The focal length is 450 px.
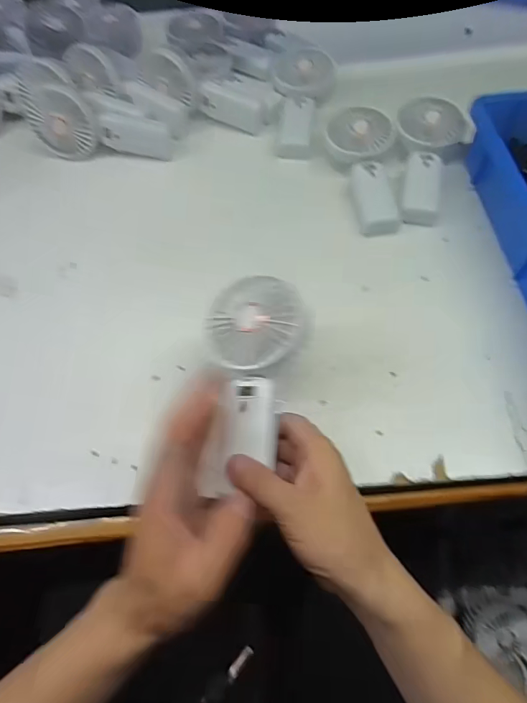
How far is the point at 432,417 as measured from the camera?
42.3cm

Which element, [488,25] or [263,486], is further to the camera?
[488,25]

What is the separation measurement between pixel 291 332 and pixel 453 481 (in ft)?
0.66

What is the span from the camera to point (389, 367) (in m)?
0.45

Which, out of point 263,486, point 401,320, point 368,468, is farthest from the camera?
point 401,320

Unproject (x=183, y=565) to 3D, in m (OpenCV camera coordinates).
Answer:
(-0.047, 0.126, 0.264)

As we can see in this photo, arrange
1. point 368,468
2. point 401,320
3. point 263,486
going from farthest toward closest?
1. point 401,320
2. point 368,468
3. point 263,486

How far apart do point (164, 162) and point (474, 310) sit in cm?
45.6

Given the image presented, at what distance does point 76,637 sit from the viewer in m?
0.30

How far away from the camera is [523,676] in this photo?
2.194 feet

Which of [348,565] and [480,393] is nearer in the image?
[348,565]

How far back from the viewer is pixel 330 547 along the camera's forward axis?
0.916 feet

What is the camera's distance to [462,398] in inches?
16.88

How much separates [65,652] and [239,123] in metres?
0.64

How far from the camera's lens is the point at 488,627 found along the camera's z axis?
64.5 centimetres

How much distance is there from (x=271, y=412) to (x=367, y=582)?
135 mm

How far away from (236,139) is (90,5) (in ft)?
1.42

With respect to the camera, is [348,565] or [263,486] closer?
[348,565]

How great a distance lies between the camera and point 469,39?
75.9 centimetres

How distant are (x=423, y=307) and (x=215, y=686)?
0.46m

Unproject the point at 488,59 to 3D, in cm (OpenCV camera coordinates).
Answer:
(37.9, -49.2, 75.2)

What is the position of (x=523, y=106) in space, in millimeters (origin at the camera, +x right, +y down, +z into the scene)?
(320, -302, 551)

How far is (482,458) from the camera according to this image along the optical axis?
40.2 centimetres
